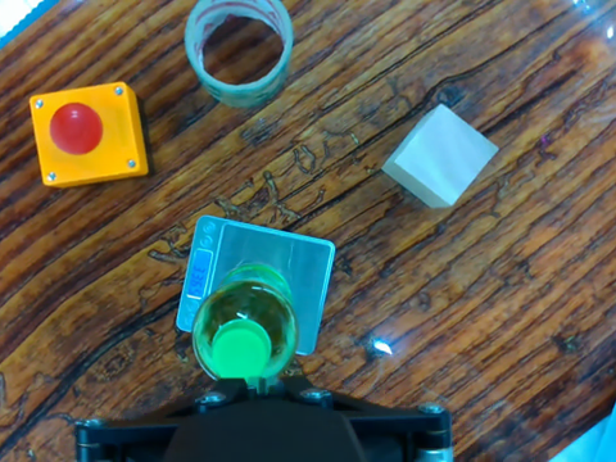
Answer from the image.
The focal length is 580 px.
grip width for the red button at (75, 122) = 3.8 centimetres
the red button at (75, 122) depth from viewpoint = 44.6 centimetres
